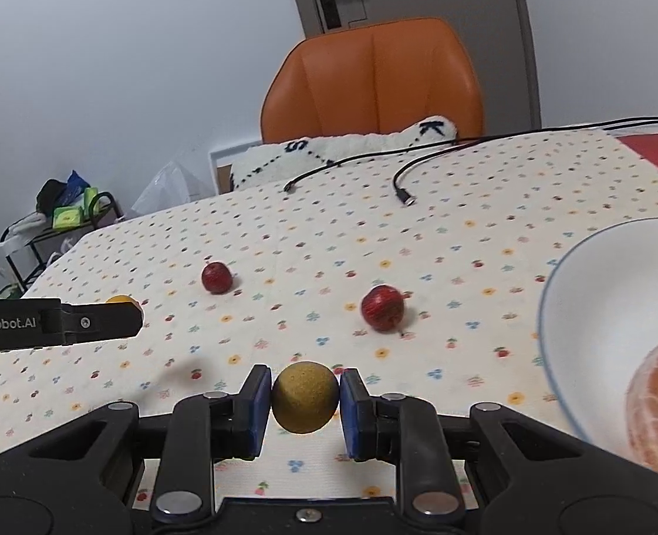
**Question:** I'm trying to tell which is farther from the camera, the surface at (516, 22) or the surface at (328, 269).
**Answer:** the surface at (516, 22)

**Question:** What's the depth to the surface at (112, 242)? I need it in centimetres. Round it. Don't use digits.
**Answer:** fifty centimetres

**Question:** What depth does the camera see the surface at (164, 47) at? I need it in centimetres. Round it. Don't use digits.
**Answer:** one hundred fifty centimetres

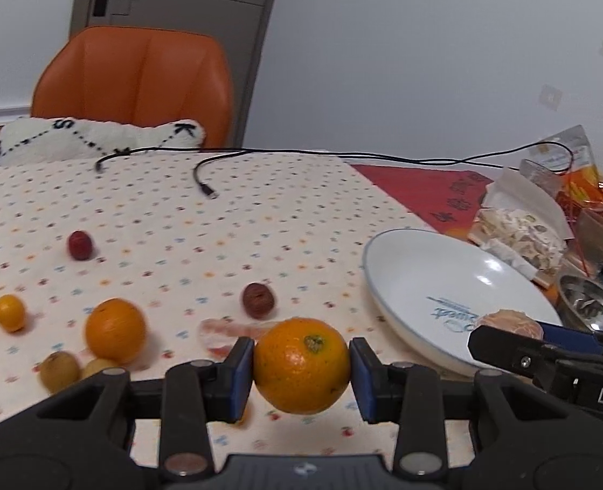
**Question:** I'm trying to tell which is farther from the camera, the surface at (335, 67) or the surface at (413, 20).
**Answer:** the surface at (335, 67)

**Question:** What's the depth to the surface at (18, 374)? I need it in centimetres. Round it. Don't use digits.
**Answer:** nineteen centimetres

**Question:** What depth does the camera see the surface at (477, 219) at? I need it in centimetres. Round it. Don't use digits.
**Answer:** fifty-two centimetres

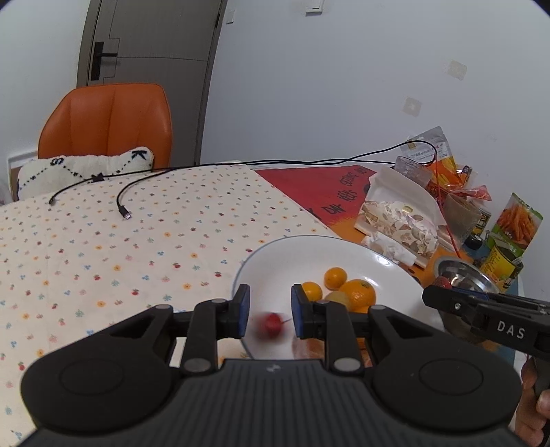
**Question:** I'm trying to tell which is farther from the camera, the surface at (373, 84) or the surface at (419, 292).
**Answer:** the surface at (373, 84)

**Question:** What's the depth to the surface at (283, 233)? I need it in centimetres. Round it. Don't use digits.
**Answer:** thirty-six centimetres

**Question:** What depth does the camera see the surface at (388, 79) at? I need it in centimetres. Round it. Don't use digits.
**Answer:** sixty-eight centimetres

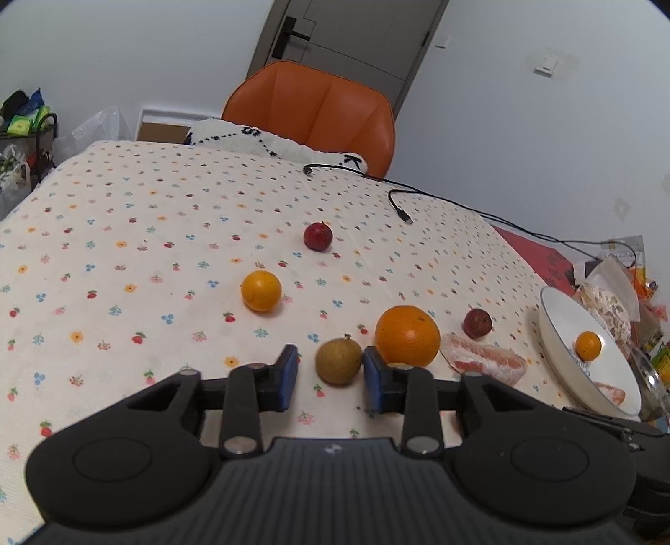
**Question:** I'm trying to tell which is farther from the camera, the surface at (145, 299) or the surface at (228, 395).
**Answer:** the surface at (145, 299)

**Question:** What's the depth to the surface at (88, 187)? I need it in centimetres. Round it. Don't use digits.
**Answer:** twenty-two centimetres

**Question:** What depth does the camera see the surface at (227, 344) at? I need it in centimetres. Round it. Don't use digits.
**Answer:** sixteen centimetres

